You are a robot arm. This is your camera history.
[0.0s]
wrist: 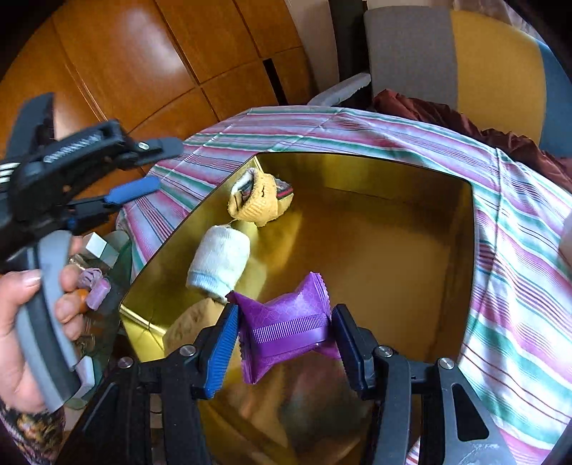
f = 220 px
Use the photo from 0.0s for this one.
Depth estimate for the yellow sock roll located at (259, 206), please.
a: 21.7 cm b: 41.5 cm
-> a
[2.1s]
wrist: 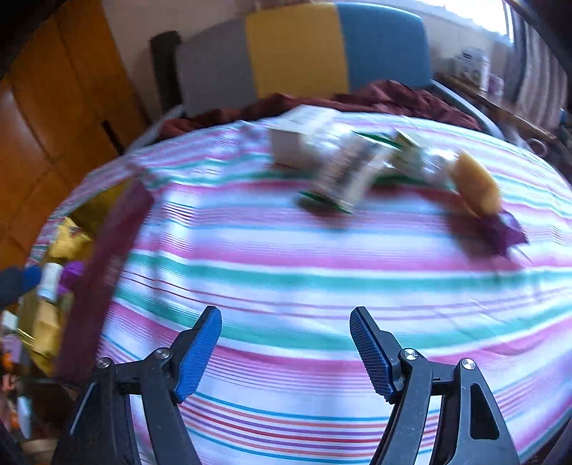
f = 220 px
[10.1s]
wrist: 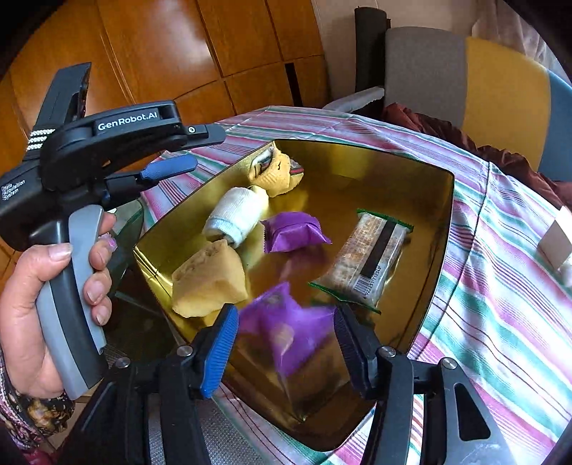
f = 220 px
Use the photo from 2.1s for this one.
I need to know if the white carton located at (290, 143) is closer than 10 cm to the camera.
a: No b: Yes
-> a
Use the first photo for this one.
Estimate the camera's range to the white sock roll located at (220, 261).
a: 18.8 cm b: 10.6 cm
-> a
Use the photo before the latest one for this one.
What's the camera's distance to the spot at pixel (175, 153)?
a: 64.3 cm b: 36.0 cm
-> b
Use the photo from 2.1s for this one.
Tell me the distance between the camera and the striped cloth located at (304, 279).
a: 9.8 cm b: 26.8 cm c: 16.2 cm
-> c
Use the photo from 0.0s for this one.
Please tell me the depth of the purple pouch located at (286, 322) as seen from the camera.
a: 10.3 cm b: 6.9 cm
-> a
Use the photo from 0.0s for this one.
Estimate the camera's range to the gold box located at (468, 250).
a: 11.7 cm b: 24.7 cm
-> a
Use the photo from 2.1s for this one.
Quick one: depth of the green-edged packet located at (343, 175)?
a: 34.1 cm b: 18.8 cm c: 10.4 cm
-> b
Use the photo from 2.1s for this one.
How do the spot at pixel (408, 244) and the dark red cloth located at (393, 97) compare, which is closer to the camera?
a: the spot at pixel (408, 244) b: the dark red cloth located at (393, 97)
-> a
